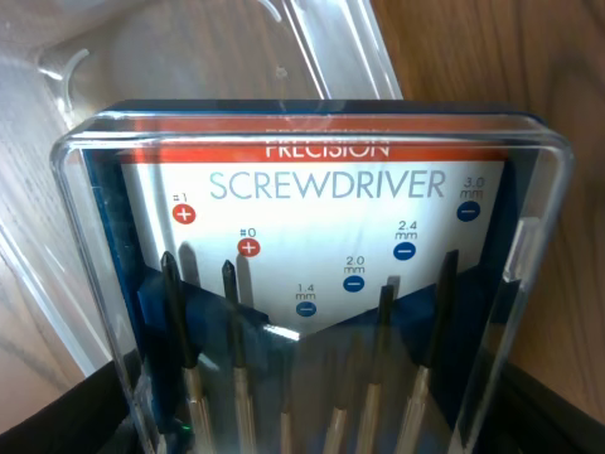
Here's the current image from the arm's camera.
> Give me the range from the camera to the point at x=329, y=204. Give it in inches.
2.6in
> I want to know how far the point at x=340, y=222 is from the camera. Give it in inches.
2.7in
> Quick one: the point at x=199, y=294 or the point at x=8, y=18, which is farther out from the camera?
the point at x=8, y=18
> dist the point at x=8, y=18 to the point at x=340, y=222 in inches?
11.0in
> From this vantage point, how far off is the point at x=288, y=244 in inches?
2.7in
